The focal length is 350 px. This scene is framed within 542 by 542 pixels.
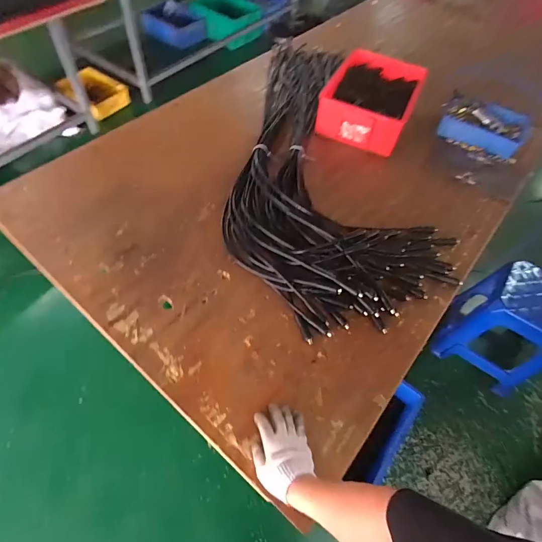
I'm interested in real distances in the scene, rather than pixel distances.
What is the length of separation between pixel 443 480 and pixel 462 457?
0.432 feet

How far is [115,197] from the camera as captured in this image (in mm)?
1046

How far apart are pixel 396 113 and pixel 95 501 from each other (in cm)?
185.5

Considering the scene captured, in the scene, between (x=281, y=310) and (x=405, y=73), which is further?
(x=405, y=73)

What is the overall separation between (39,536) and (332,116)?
1.77m

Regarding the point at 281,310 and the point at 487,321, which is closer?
the point at 281,310

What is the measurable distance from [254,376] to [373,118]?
3.023 ft

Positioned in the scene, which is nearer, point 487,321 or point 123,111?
point 487,321

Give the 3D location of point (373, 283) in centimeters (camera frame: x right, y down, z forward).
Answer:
(26.8, 3.2, 90.0)

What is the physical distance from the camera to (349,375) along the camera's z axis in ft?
2.64

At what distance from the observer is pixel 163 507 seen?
123.6cm

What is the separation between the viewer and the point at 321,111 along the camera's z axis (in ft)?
3.96

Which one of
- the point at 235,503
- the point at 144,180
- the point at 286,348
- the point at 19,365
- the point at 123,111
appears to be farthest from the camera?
the point at 123,111

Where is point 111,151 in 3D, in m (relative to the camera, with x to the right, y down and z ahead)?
(-0.559, -0.420, 1.213)

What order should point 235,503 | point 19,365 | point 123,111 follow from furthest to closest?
point 123,111 → point 19,365 → point 235,503

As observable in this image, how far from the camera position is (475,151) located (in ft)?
4.32

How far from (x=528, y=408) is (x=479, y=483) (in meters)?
0.39

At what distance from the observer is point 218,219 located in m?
1.01

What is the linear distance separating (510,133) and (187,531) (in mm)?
1834

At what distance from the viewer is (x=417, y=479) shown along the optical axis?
4.320 ft

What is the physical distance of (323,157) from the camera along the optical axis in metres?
1.34

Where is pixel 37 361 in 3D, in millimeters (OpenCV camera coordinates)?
(-970, 376, 1437)

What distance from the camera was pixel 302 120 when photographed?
1.27 metres
